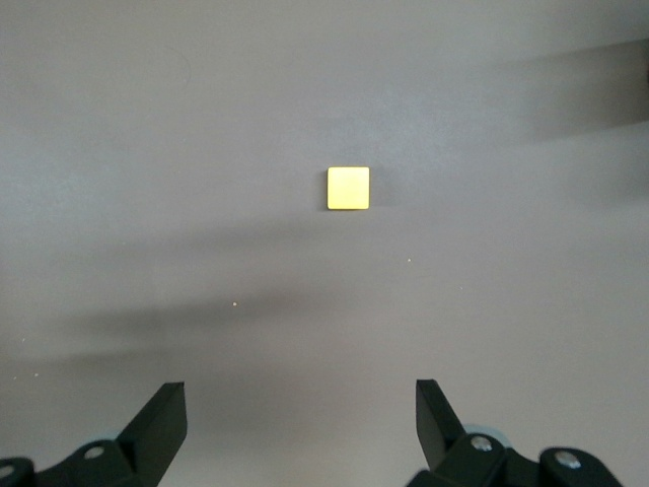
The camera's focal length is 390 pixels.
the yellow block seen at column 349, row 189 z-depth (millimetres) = 471
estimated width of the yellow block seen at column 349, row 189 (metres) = 0.051
